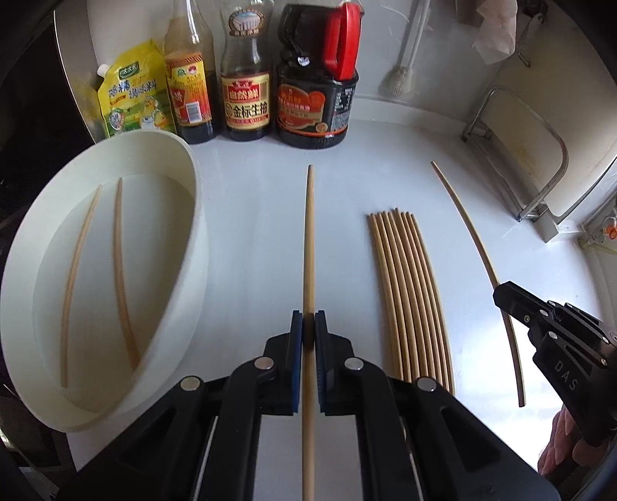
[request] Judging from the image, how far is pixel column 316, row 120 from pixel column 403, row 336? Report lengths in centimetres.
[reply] approximately 25.2 centimetres
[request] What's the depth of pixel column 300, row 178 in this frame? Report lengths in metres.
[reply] approximately 0.263 metres
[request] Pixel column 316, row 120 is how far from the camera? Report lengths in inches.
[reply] approximately 9.8 inches
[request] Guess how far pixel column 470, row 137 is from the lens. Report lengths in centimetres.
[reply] approximately 35.3 centimetres
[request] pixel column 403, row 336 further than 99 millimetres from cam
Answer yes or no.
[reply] yes
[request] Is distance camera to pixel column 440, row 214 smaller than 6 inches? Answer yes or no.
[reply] no
